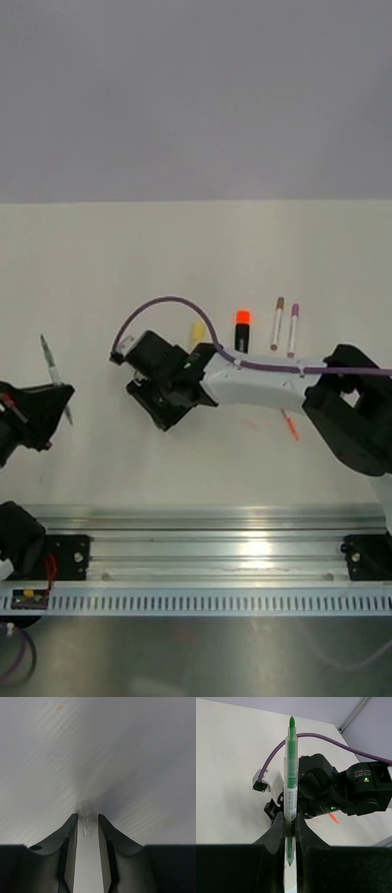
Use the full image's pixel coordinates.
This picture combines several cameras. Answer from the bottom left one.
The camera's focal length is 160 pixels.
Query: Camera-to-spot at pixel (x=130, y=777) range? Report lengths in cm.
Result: I'd estimate 13.7cm.
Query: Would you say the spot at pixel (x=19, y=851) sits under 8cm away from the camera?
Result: Yes
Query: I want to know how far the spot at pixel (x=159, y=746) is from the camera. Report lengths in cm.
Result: Around 12.7cm.
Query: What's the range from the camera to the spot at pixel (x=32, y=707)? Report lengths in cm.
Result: It's 12.0cm away.
